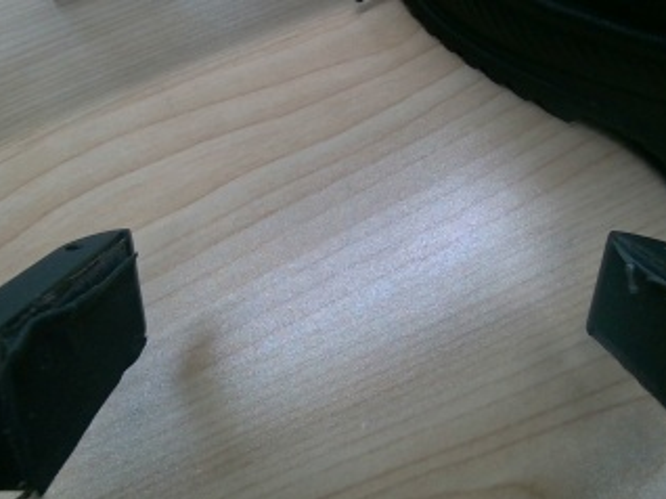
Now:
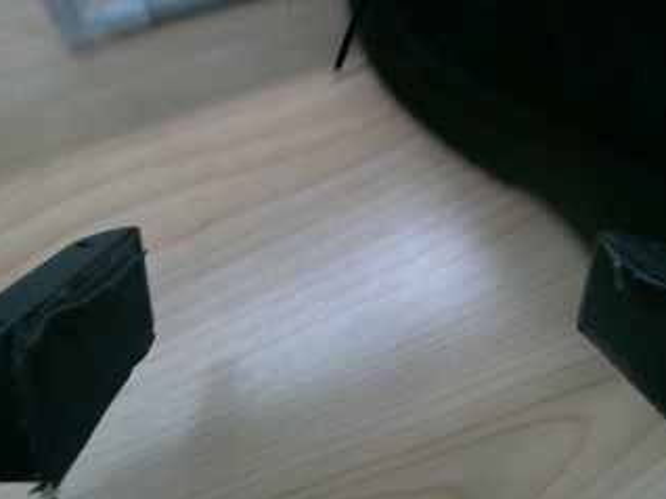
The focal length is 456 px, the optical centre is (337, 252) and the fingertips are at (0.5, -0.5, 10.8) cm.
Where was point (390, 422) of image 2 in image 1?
[447, 407]
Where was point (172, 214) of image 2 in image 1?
[178, 176]
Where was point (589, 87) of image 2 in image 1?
out of view
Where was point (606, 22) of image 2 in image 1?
out of view
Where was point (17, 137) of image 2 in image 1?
[2, 101]
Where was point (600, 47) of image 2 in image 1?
out of view
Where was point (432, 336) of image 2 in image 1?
[490, 303]
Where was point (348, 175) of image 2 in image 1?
[379, 119]
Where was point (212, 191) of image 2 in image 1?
[222, 147]
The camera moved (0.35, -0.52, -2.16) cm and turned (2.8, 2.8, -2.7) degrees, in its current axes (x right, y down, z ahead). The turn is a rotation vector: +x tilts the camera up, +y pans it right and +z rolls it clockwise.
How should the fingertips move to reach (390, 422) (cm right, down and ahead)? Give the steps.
Match in image 1: (447, 407)
Lens distortion: small
Corrected for the turn = (447, 407) rotated by (-2.8, -2.8, 2.7) degrees = (417, 435)
Parallax in x = 417 - 390 = 27 px
Pixels from centre = 417 - 337 = 80 px
Depth = (focal length * move right - pixels from centre * move ahead) / parallax = (456 * 0.35 - 80 * (-2.16)) / 27 = (159.6 - (-172.8)) / 27 = 332.4 / 27 = 12.3 cm
Right of the camera = (x - centre x) * depth / focal length = (390 - 337) * 12.3 / 456 = 1.4 cm
Down from the camera = (y - centre y) * depth / focal length = (422 - 252) * 12.3 / 456 = 4.6 cm
From the fingertips = (right, down, depth) - fingertips = (1.4, 4.6, 12.3) - (0.5, -0.5, 10.8) = (0.9, 5.1, 1.5) cm
Would the fingertips close on that exact spot? no
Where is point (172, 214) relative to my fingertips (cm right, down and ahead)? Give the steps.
Match in image 1: (178, 176)
Lens distortion: small
Corrected for the turn = (178, 176) rotated by (-2.8, -2.8, 2.7) degrees = (157, 190)
Parallax in y = 190 - 214 = -24 px
Pixels from centre = 190 - 252 = -62 px
Depth = (focal length * move down - pixels from centre * move ahead) / parallax = (456 * (-0.52) - (-62) * (-2.16)) / (-24) = (-237.12 - 133.92) / (-24) = -371.04 / (-24) = 15.5 cm
Right of the camera = (x - centre x) * depth / focal length = (172 - 337) * 15.5 / 456 = -5.6 cm
Down from the camera = (y - centre y) * depth / focal length = (214 - 252) * 15.5 / 456 = -1.3 cm
From the fingertips = (right, down, depth) - fingertips = (-5.6, -1.3, 15.5) - (0.5, -0.5, 10.8) = (-6.1, -0.8, 4.7) cm
Would the fingertips close on that exact spot? no
